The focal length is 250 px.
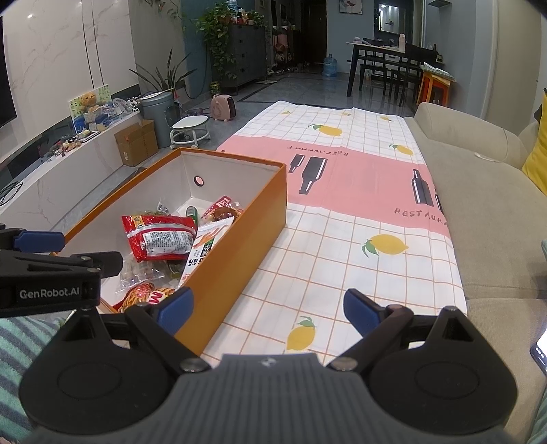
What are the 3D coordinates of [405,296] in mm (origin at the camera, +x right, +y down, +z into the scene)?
(194, 94, 320)

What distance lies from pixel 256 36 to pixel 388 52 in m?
1.841

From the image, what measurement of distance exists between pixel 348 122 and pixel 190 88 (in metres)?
2.350

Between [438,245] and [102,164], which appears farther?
[102,164]

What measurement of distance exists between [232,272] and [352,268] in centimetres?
18.0

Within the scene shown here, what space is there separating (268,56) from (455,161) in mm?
4127

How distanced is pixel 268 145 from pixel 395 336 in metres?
0.682

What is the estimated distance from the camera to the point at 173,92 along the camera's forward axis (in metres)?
1.661

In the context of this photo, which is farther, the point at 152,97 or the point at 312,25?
the point at 312,25

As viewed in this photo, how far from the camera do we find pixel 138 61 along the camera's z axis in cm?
161.6

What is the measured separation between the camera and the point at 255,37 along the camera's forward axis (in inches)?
112.90

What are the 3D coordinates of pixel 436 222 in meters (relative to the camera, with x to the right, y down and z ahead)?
(0.329, -0.017, 0.428)

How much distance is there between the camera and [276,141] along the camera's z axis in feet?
2.329

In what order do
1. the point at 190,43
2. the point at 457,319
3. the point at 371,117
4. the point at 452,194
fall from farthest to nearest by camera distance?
the point at 190,43, the point at 371,117, the point at 452,194, the point at 457,319

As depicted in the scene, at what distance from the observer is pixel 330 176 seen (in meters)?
0.557

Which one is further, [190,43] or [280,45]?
[280,45]

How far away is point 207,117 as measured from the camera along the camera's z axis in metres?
1.625

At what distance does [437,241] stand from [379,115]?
0.766 m

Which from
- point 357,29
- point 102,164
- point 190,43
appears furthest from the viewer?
point 357,29

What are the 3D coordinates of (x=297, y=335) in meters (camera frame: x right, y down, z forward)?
(0.034, 0.128, 0.292)

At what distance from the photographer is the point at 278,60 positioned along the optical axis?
14.024 feet

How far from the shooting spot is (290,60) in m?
4.533

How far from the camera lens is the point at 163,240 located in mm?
325
